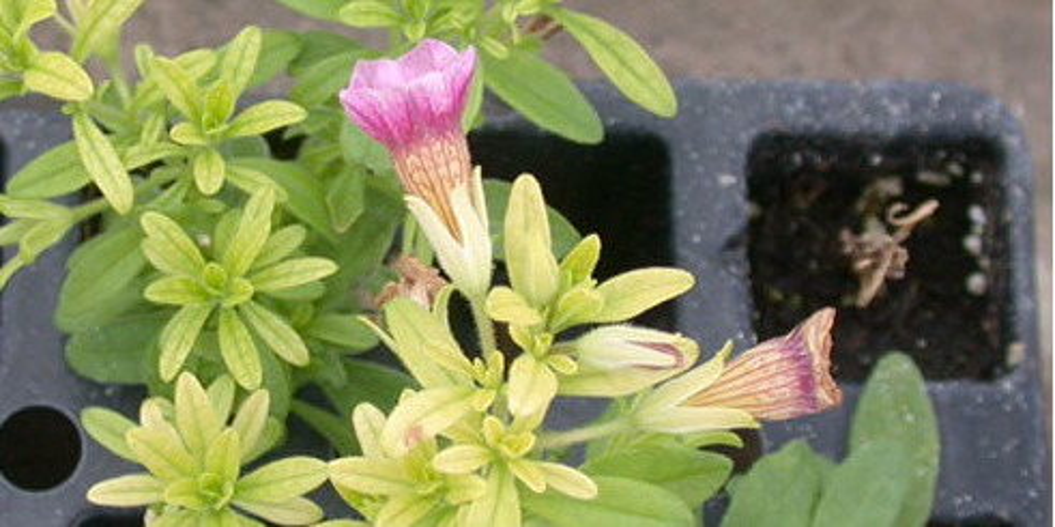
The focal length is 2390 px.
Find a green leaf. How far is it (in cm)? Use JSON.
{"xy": [667, 469], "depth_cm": 33.8}
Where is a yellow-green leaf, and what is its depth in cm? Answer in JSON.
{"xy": [619, 61], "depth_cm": 35.6}
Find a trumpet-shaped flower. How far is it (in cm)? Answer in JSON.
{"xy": [748, 383], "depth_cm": 32.2}
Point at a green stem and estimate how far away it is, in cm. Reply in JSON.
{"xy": [106, 205], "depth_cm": 35.8}
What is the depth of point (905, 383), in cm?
39.7
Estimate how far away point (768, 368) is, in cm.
32.2
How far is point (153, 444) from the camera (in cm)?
32.7
